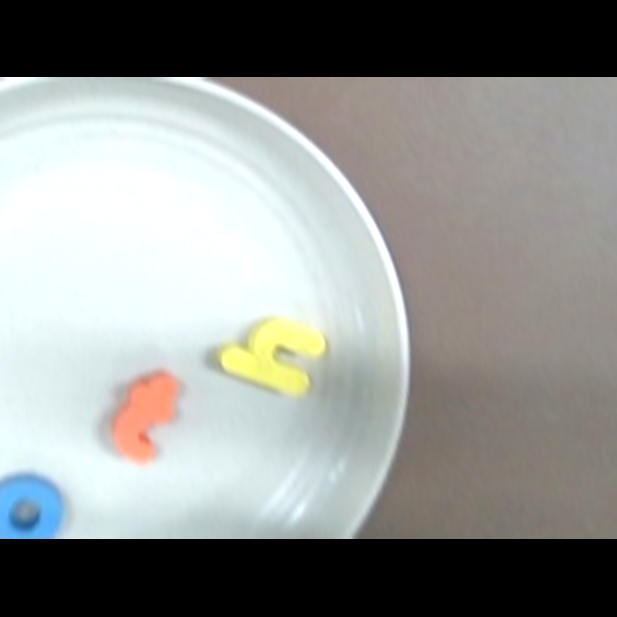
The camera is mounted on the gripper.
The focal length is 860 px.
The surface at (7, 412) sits 11 in from the camera.
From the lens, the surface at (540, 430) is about 14 in away.
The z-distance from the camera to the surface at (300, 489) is 12 in.
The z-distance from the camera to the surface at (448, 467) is 13 in.
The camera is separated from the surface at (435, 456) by 13 in.
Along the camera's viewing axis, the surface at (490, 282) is 13 in out.
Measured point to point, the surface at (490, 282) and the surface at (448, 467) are 3 in apart.
